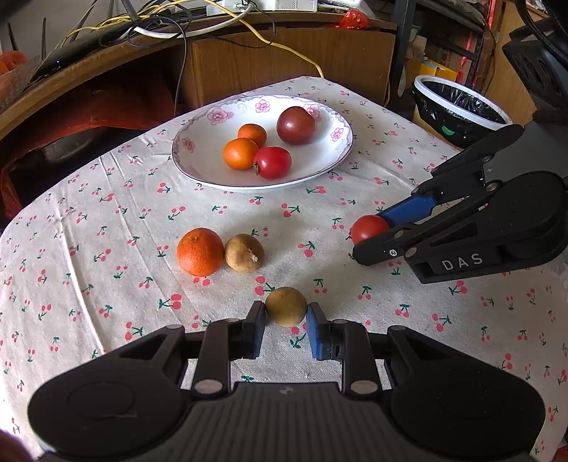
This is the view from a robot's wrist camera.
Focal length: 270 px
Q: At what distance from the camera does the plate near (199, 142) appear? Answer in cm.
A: approximately 26.7 cm
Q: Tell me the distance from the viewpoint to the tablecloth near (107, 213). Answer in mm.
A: approximately 222 mm
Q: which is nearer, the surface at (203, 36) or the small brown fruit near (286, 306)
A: the small brown fruit near (286, 306)
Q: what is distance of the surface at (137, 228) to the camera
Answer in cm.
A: approximately 21.3 cm
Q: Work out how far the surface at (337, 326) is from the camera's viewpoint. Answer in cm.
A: approximately 10.8 cm
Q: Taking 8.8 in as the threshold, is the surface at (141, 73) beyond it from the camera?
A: yes
